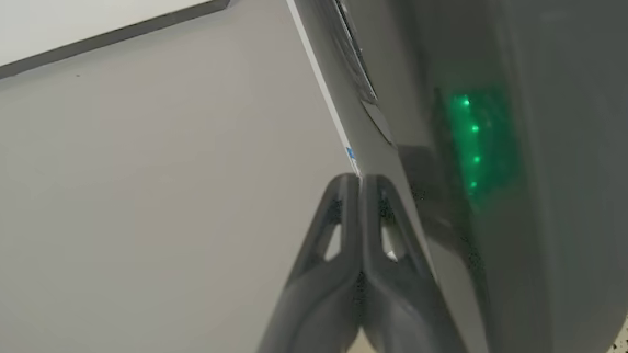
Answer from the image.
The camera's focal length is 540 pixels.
[request] What's the camera depth reading for the spot at pixel (198, 334)? In cm, please.
[reply] I'd estimate 72.6 cm.
[request] Estimate how far the spot at pixel (71, 317) lies from the spot at pixel (145, 336) in the physical scene. In cm, please.
[reply] approx 13.2 cm
[request] Tell me how far into the scene the spot at pixel (153, 344) sits, measured from the camera. In cm, please.
[reply] It's about 74.9 cm away.
[request] Is the camera more than 130 cm away from the spot at pixel (145, 336)?
[reply] No.
[request] Guess how far the spot at pixel (84, 330) is from the lens. In cm, please.
[reply] The spot at pixel (84, 330) sits about 79.3 cm away.
